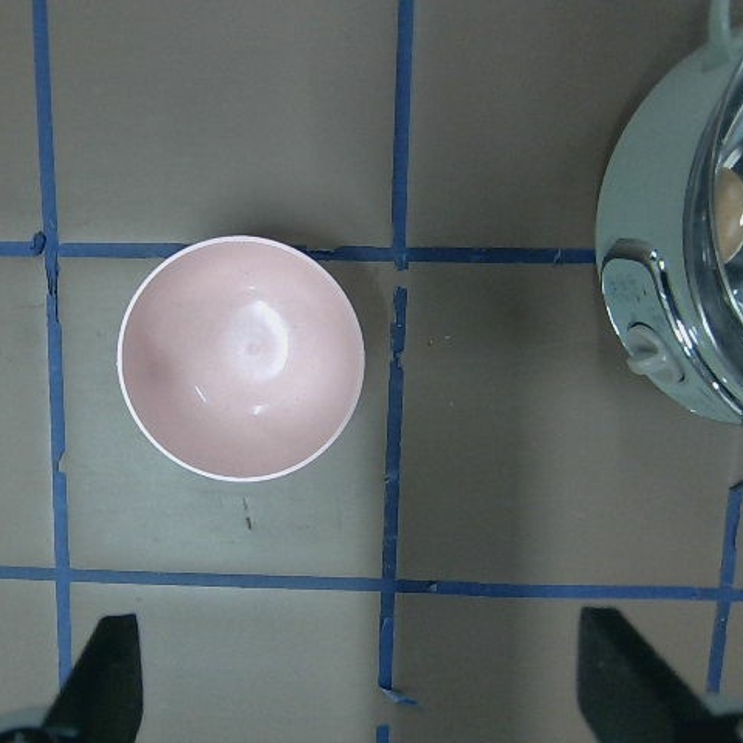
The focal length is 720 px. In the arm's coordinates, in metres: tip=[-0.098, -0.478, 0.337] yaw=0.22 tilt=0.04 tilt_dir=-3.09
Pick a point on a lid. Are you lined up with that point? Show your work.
Lid: pixel (739, 178)
Where the gripper would land: (338, 421)
Error right in the picture ≈ 0.232 m
Error up in the picture ≈ 0.136 m
Picture right, in the arm's axes = (cos(yaw), sin(yaw)) = (cos(0.22), sin(0.22)) = (0.976, 0.218)
Picture up, in the arm's axes = (-sin(yaw), cos(yaw)) = (-0.218, 0.976)
Move = error right · picture right + error up · picture up = 0.232 · (0.976, 0.218) + 0.136 · (-0.218, 0.976) = (0.197, 0.183) m
Target = tip + move = (-0.098, -0.478) + (0.197, 0.183) = (0.099, -0.295) m
Distance to move = √(0.197² + 0.183²) = 0.269 m
Lined up (within 0.02 m)? 0.269 ≥ 0.02, so no
